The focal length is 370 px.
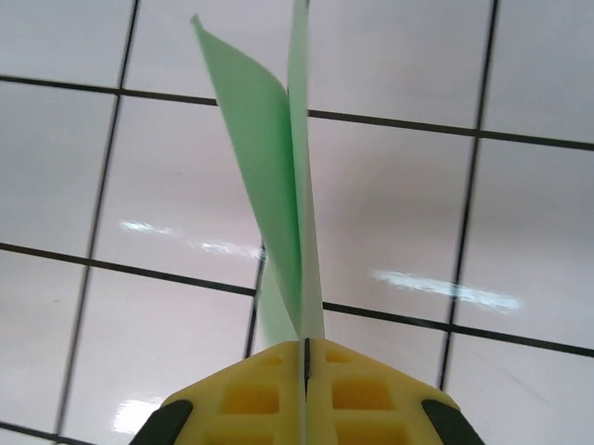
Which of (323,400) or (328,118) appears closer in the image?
(323,400)

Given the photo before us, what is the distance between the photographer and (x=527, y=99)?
185 millimetres

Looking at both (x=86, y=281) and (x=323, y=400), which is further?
(x=86, y=281)

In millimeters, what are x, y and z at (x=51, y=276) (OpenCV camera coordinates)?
(-143, 29, 211)

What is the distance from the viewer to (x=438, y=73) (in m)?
0.191

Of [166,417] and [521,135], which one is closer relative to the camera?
[166,417]

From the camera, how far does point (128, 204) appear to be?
208mm

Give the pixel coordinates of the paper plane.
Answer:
[270,185]

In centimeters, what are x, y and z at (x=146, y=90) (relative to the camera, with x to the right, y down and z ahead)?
(-8.7, -7.9, 21.0)

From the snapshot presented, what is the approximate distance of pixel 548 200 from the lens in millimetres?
181

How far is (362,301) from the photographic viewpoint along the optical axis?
19.0 cm

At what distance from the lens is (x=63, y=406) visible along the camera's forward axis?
0.206 metres

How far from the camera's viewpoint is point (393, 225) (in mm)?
190

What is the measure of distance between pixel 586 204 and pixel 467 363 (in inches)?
3.88

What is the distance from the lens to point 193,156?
0.205 metres

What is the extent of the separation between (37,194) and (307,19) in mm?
186

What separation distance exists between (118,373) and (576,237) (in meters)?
0.251

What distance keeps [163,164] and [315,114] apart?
0.292ft
